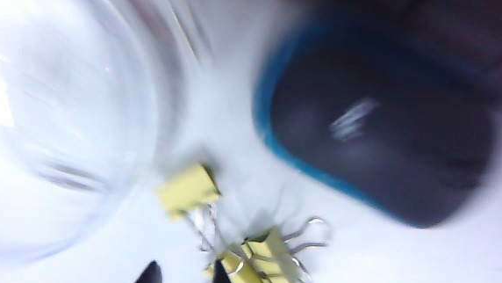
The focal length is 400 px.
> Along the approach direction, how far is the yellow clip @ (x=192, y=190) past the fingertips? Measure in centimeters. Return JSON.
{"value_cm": 6.8}
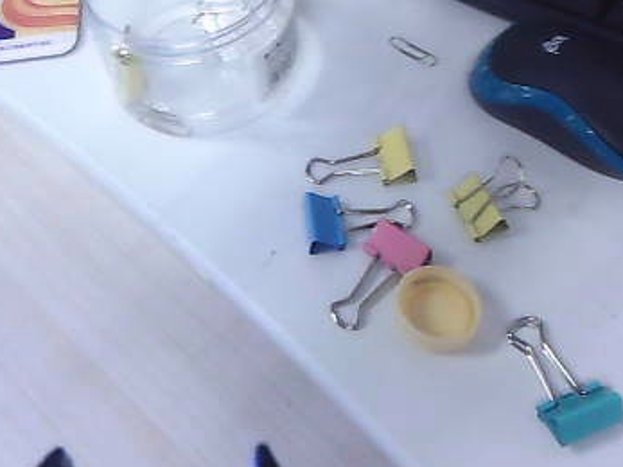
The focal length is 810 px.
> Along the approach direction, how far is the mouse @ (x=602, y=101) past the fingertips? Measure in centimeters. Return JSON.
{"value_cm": 24.5}
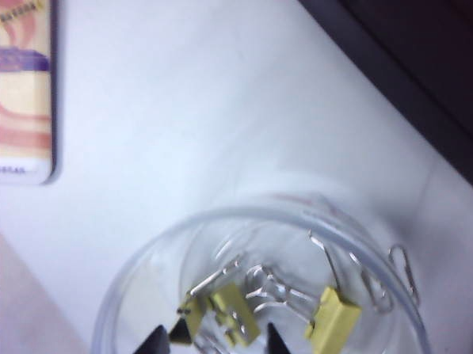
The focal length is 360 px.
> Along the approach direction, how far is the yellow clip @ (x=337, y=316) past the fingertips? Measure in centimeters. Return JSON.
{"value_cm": 3.9}
